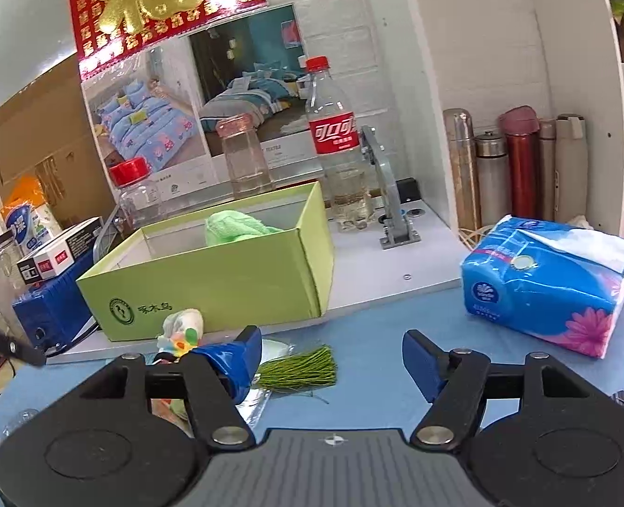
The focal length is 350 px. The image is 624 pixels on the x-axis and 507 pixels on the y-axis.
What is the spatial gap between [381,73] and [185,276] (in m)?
0.442

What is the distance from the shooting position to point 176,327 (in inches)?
12.06

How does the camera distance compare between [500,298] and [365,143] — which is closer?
[500,298]

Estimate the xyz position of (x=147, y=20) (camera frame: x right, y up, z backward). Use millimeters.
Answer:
(-292, 396, -453)

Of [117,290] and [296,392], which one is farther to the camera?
[117,290]

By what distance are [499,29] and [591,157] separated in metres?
0.282

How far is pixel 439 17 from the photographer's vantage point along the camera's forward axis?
1.534ft

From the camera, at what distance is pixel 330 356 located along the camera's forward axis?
11.15 inches

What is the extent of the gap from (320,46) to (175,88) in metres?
0.248

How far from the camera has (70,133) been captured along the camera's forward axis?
1.735 ft

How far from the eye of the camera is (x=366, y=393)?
241 mm

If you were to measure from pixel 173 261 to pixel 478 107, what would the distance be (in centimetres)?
54.5

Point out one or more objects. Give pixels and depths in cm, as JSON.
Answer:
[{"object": "blue tissue pack", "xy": [549, 285], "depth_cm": 20.3}, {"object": "green tassel", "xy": [301, 367], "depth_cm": 27.5}, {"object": "green box", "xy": [221, 290], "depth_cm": 31.3}]

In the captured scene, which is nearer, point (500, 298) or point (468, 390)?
point (468, 390)

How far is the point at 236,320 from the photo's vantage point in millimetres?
327

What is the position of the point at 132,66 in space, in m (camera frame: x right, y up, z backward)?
(-0.315, 0.318, -0.481)

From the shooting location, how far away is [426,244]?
391 millimetres

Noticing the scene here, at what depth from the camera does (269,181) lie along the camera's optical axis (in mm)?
470
